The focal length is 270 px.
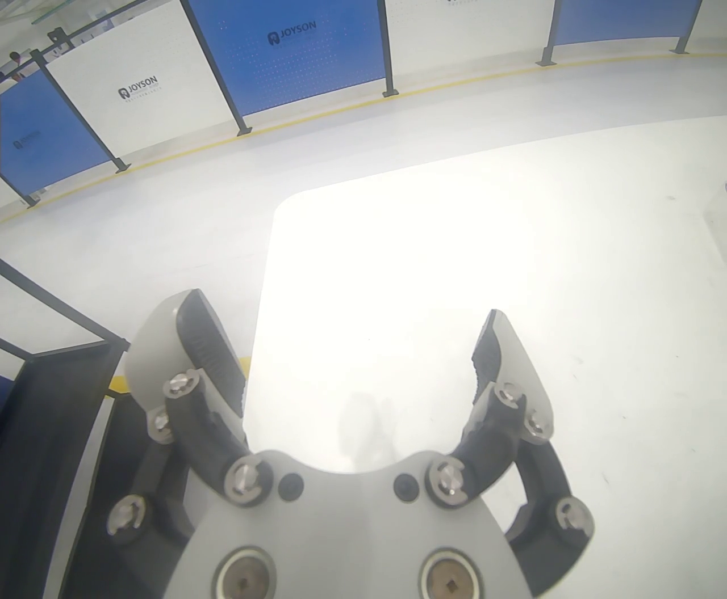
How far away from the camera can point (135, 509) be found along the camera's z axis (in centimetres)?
6.1

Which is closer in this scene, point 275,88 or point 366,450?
point 366,450

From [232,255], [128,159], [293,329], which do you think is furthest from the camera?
[128,159]

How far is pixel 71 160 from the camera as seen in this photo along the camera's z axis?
2.81 metres

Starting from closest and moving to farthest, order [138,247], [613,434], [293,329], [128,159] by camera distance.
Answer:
[613,434] → [293,329] → [138,247] → [128,159]

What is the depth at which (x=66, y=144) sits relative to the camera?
2655mm

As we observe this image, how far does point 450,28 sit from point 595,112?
141.3cm

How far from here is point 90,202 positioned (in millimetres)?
2679

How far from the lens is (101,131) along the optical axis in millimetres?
2615

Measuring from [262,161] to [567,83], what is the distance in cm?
260.2

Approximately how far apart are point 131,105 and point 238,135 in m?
1.02

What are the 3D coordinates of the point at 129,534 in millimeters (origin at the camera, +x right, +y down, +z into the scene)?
(-51, 53, 56)

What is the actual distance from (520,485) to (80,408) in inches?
37.48

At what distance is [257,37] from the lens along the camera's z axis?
2.10m

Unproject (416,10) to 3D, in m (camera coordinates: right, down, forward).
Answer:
(0.518, -2.373, 2.060)

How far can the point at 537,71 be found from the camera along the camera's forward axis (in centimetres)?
224.8

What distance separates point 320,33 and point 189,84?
1270 mm

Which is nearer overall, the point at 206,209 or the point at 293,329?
the point at 293,329

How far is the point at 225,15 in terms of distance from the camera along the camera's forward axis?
6.430 ft

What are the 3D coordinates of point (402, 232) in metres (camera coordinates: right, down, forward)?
(0.067, -0.090, 0.367)

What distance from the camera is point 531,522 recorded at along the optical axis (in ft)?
0.21

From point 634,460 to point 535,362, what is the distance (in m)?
0.09
